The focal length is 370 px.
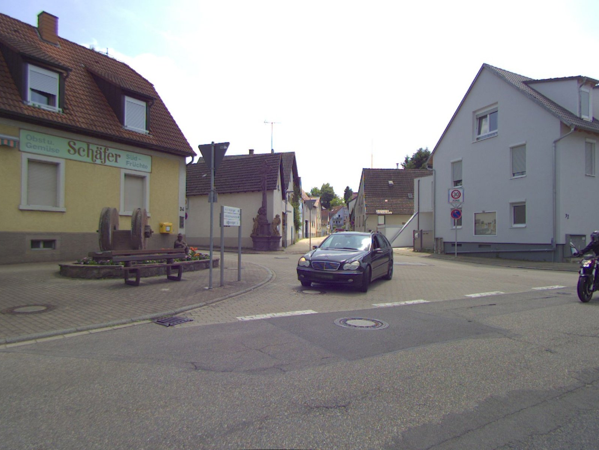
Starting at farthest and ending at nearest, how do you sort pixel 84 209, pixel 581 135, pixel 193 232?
pixel 193 232
pixel 581 135
pixel 84 209

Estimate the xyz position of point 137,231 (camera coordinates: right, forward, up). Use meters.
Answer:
(-4.76, 10.53, -0.18)

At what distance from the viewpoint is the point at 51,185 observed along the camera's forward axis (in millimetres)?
12693

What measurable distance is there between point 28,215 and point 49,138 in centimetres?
271

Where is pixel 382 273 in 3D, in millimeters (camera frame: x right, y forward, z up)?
(2492, 11292, -1397)

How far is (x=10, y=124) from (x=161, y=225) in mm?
6408

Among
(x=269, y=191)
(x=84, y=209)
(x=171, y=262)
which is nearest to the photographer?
(x=171, y=262)

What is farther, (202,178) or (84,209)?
(202,178)

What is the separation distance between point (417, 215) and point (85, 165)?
30.6 meters

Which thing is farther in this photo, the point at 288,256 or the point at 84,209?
the point at 288,256

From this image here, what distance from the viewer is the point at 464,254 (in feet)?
72.6

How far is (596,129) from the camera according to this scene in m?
19.8

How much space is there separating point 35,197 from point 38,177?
68cm

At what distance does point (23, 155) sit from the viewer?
38.9 ft

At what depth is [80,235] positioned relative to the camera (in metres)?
13.3

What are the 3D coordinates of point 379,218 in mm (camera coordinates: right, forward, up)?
(9735, 45670, 760)

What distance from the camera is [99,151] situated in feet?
45.9

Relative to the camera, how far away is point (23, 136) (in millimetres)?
11878

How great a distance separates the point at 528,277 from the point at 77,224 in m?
15.8

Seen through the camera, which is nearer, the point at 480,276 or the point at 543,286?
the point at 543,286

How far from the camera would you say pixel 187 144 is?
17.4 metres

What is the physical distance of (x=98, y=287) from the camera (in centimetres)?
758

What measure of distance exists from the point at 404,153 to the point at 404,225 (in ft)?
107
